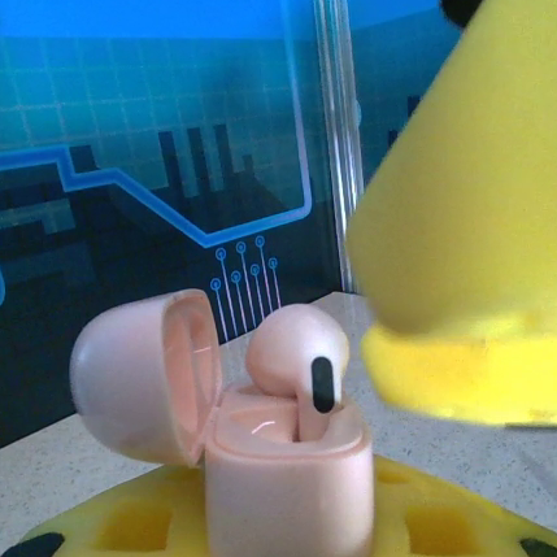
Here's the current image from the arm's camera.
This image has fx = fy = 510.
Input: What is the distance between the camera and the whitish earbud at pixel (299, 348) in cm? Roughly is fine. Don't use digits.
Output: seven centimetres
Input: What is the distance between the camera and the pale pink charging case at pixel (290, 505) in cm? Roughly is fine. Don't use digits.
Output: five centimetres
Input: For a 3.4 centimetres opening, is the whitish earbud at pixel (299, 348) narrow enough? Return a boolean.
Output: true
